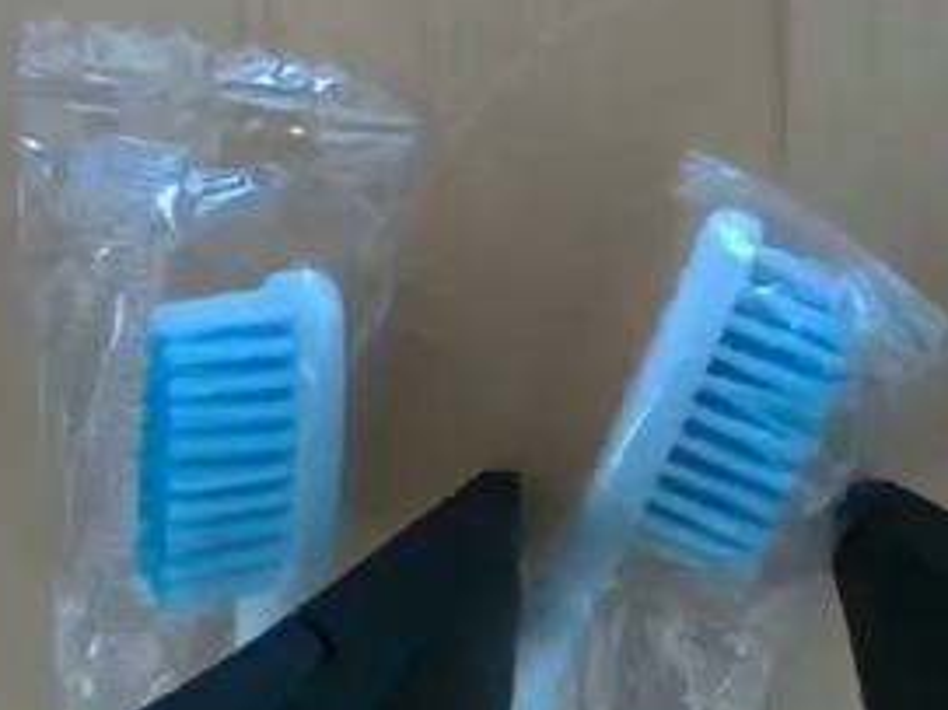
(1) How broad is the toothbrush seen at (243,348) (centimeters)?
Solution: about 1.7 centimetres
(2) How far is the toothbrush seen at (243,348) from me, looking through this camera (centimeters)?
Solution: about 9.4 centimetres
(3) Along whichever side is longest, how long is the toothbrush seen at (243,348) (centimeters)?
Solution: about 2.8 centimetres
